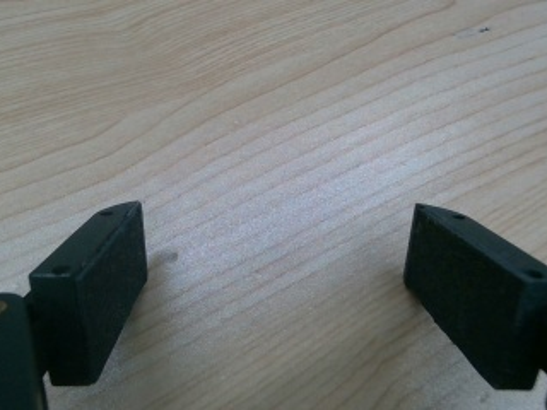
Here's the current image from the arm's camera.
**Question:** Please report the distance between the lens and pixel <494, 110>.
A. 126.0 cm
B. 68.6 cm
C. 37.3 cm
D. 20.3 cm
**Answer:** D. 20.3 cm

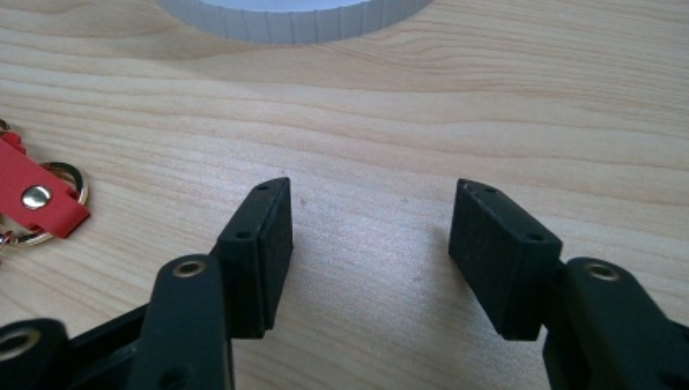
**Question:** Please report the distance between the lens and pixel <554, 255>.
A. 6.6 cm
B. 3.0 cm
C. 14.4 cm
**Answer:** A. 6.6 cm

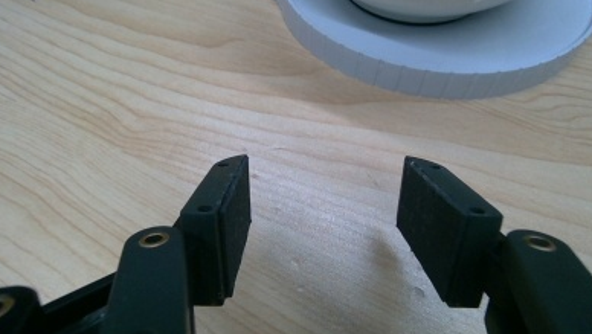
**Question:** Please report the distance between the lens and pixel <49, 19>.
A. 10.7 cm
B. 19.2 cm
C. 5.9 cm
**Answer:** B. 19.2 cm

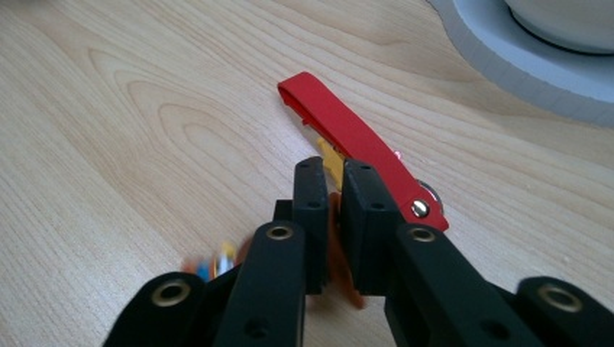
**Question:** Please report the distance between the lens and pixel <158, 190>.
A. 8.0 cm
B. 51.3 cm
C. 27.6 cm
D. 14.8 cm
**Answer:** D. 14.8 cm

